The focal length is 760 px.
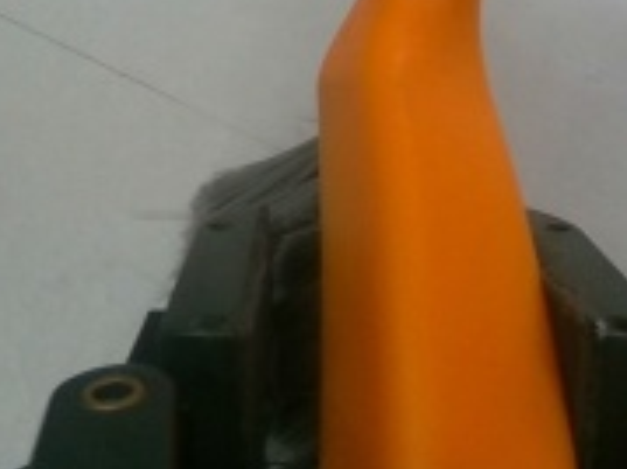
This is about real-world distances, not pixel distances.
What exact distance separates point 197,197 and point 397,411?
99mm

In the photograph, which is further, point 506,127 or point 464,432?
point 506,127

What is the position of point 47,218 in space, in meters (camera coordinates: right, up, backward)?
(-0.059, 0.004, -0.169)

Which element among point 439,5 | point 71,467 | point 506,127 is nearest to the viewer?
point 71,467

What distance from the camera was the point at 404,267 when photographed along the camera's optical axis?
0.084 metres

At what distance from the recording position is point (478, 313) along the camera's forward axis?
0.082m

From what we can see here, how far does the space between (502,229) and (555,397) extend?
0.069ft

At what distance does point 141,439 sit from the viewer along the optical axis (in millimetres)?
64

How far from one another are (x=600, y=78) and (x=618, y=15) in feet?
0.063

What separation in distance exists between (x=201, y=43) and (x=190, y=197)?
4.6 cm

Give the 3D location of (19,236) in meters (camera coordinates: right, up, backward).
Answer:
(-0.065, 0.000, -0.168)

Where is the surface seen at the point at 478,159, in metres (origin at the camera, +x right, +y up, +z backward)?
(0.021, 0.009, -0.096)

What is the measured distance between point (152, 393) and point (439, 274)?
0.033 m

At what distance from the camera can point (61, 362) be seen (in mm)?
150

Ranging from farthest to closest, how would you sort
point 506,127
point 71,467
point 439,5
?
point 506,127 > point 439,5 > point 71,467

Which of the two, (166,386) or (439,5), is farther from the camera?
(439,5)

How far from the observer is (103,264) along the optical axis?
16.0 cm

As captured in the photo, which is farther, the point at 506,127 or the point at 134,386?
the point at 506,127

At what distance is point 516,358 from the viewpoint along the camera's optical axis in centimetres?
7.9

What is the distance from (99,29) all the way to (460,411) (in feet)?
0.517

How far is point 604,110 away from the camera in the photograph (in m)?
0.159

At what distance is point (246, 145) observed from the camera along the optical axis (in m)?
0.170

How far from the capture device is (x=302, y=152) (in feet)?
0.544
